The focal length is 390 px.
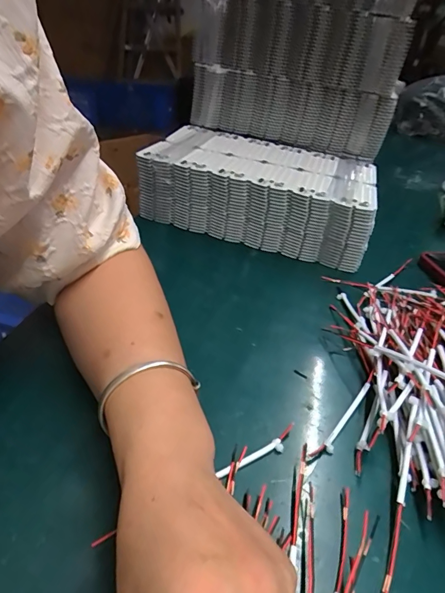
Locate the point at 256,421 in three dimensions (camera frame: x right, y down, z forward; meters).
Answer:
(0.026, 0.096, 0.300)

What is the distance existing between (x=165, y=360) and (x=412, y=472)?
0.19 metres

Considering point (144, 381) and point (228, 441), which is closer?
point (144, 381)

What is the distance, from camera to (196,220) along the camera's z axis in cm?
51.3

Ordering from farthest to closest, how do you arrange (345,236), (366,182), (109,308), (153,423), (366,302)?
(366,182) → (345,236) → (366,302) → (109,308) → (153,423)

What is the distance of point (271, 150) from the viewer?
0.58 m

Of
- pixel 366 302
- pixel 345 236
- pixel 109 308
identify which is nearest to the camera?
pixel 109 308

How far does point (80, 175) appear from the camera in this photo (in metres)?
0.27

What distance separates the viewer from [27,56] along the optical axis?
0.633 ft

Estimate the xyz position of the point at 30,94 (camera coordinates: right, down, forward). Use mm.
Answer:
(-97, -102, 196)

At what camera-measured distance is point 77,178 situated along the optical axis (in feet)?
0.87

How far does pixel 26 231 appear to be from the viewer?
25.5 centimetres

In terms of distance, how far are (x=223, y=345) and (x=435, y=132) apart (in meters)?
1.03

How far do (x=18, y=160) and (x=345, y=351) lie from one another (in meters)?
0.30

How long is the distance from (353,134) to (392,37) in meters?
0.13

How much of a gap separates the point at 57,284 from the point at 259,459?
20.0 centimetres

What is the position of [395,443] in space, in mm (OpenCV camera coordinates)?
(127, 108, 288)

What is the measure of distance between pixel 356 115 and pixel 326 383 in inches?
16.77

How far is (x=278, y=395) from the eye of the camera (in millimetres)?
324

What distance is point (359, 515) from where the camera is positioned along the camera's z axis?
0.824ft

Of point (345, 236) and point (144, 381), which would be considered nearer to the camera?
point (144, 381)

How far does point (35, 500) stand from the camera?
0.782 feet

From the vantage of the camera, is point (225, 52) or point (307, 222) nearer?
point (307, 222)
